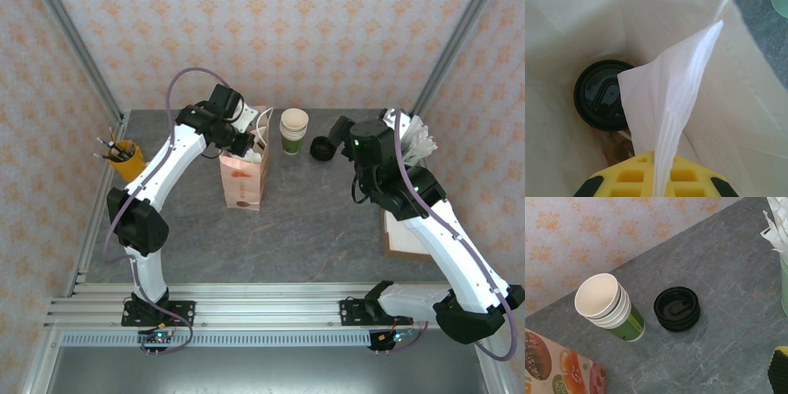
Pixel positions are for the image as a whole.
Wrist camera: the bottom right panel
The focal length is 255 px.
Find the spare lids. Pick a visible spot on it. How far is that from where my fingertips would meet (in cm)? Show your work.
Where the fingertips would meet: at (643, 358), depth ≈ 9.3 cm
Spare lids: at (677, 309), depth ≈ 51.6 cm
Ahead = object depth - fingertip depth = 51.6 - 9.3 = 42.3 cm
Right of the fingertips ≈ 7.0 cm
Down from the fingertips ≈ 5.9 cm
Total distance = √(ahead² + right² + down²) = √(42.3² + 7.0² + 5.9²) = 43.3 cm
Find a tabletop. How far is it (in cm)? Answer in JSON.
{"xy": [724, 356], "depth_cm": 45.5}
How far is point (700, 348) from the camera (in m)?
0.482
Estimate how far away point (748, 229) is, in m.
0.604
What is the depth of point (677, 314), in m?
0.509
